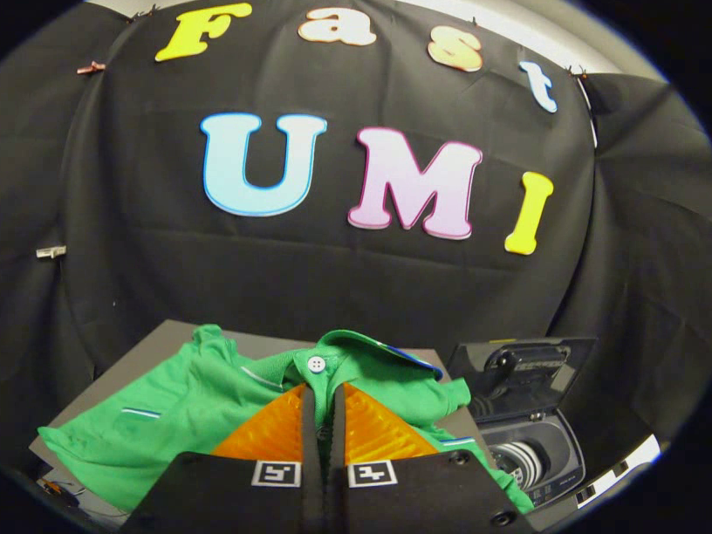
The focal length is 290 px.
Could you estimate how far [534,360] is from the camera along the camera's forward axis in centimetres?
40.9

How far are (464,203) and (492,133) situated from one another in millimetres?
284

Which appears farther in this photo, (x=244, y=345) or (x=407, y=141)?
(x=407, y=141)

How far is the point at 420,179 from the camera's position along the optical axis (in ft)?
2.378

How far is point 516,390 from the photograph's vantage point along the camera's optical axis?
441 mm

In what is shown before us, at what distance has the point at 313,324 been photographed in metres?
0.808

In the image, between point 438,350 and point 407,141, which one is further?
point 438,350

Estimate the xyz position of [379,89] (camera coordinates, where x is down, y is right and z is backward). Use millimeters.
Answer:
(-553, 80, -632)

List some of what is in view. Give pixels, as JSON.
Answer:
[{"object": "open washing machine", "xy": [531, 445]}]

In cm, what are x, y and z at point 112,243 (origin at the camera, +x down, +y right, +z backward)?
(-9.2, -73.3, -63.4)

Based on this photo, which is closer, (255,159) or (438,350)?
(255,159)

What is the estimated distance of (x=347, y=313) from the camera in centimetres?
81.3

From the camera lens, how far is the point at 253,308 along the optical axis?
767 millimetres

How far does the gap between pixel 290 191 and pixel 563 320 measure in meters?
1.142

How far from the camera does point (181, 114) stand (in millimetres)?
557

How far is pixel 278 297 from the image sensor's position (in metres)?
0.767

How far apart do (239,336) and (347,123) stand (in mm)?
629

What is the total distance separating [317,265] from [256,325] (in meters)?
0.277
